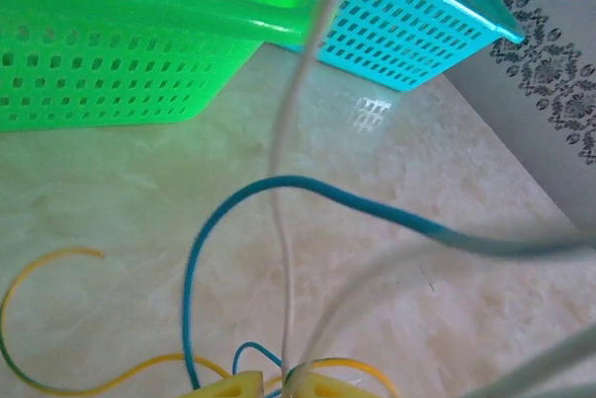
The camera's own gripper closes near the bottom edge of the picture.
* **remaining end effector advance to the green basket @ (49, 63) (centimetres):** 8.4
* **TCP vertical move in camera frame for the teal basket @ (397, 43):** up
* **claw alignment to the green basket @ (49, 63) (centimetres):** left by 8.1, up by 6.9
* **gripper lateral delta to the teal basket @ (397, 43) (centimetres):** right by 10.0
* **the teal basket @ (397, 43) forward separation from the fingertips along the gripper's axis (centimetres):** 30.5
